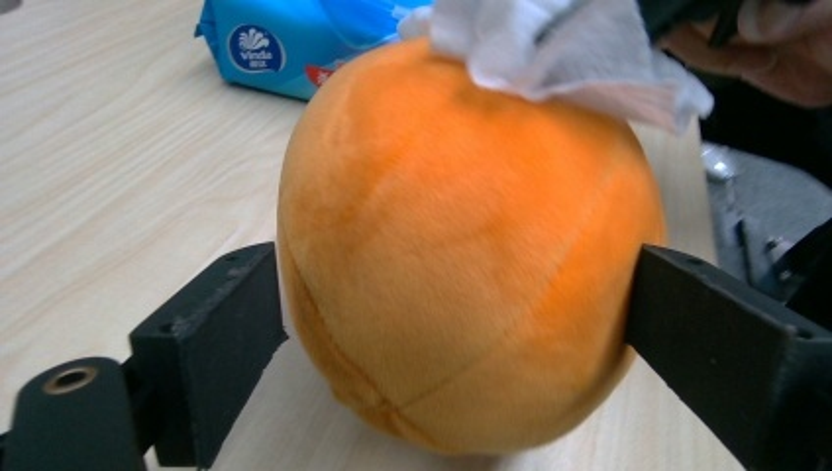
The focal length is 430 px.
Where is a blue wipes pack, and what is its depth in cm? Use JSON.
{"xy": [281, 42], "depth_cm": 24.1}
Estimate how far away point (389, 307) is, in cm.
8.6
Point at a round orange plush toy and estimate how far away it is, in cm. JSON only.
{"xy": [469, 218], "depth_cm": 8.3}
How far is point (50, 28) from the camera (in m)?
0.295
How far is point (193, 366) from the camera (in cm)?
6.2
